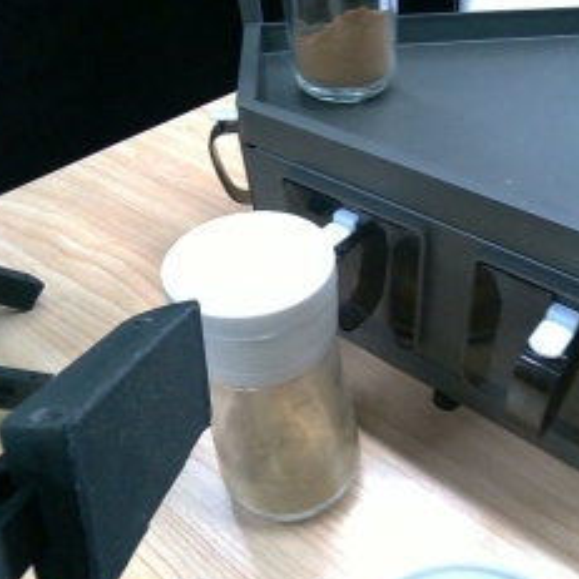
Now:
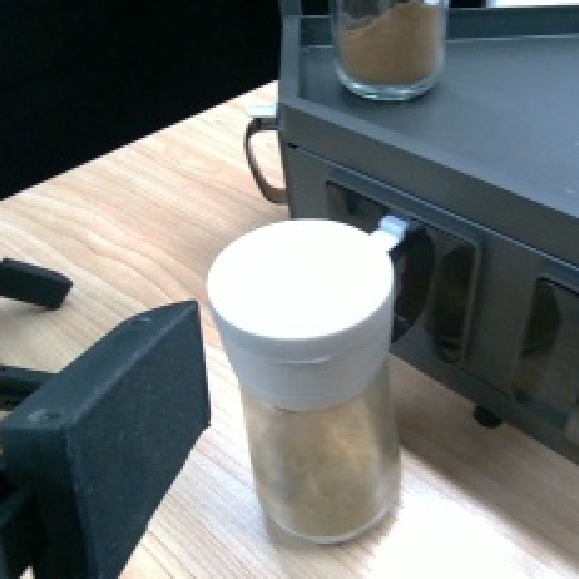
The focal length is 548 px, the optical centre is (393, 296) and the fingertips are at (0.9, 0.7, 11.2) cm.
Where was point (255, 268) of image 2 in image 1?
[208, 255]
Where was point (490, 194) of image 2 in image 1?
[432, 186]
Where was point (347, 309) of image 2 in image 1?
[294, 290]
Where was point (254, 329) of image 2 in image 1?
[208, 309]
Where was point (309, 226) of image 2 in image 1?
[259, 218]
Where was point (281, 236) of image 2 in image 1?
[232, 227]
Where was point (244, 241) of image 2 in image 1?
[196, 233]
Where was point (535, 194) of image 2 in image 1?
[474, 185]
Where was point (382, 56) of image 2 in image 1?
[335, 60]
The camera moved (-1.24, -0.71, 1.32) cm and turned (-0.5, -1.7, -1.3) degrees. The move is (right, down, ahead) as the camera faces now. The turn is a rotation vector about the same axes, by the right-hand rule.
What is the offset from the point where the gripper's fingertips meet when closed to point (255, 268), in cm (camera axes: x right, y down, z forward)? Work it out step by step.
In image 1: (208, 255)
Lens distortion: small
Corrected for the turn = (208, 255) rotated by (0.5, 1.7, 1.3) degrees = (227, 247)
Parallax in x = 227 − 255 = -28 px
Pixels from centre = 227 − 393 = -166 px
Depth = (focal length × move right − pixels from centre × move ahead) / parallax = (548 × (-1.24) − (-166) × 1.32) / (-28) = (-679.52 − (-219.12)) / (-28) = -460.4 / (-28) = 16.4 cm
Right of the camera = (x − centre x) × depth / focal length = (255 − 393) × 16.4 / 548 = -4.1 cm
Down from the camera = (y − centre y) × depth / focal length = (268 − 296) × 16.4 / 548 = -0.8 cm
From the fingertips = (right, down, depth) − fingertips = (-4.1, -0.8, 16.4) − (0.9, 0.7, 11.2) = (-5.0, -1.5, 5.2) cm
If I closed now, would that point be between the fingertips? no
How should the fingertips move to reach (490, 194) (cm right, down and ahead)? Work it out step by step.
In image 1: (432, 186)
Lens distortion: small
Corrected for the turn = (432, 186) rotated by (0.5, 1.7, 1.3) degrees = (451, 182)
Parallax in x = 451 − 490 = -39 px
Pixels from centre = 451 − 393 = 58 px
Depth = (focal length × move right − pixels from centre × move ahead) / parallax = (548 × (-1.24) − 58 × 1.32) / (-39) = (-679.52 − 76.56) / (-39) = -756.08 / (-39) = 19.4 cm
Right of the camera = (x − centre x) × depth / focal length = (490 − 393) × 19.4 / 548 = 3.4 cm
Down from the camera = (y − centre y) × depth / focal length = (194 − 296) × 19.4 / 548 = -3.6 cm
From the fingertips = (right, down, depth) − fingertips = (3.4, -3.6, 19.4) − (0.9, 0.7, 11.2) = (2.5, -4.3, 8.2) cm
If I closed now, would that point be between the fingertips? no
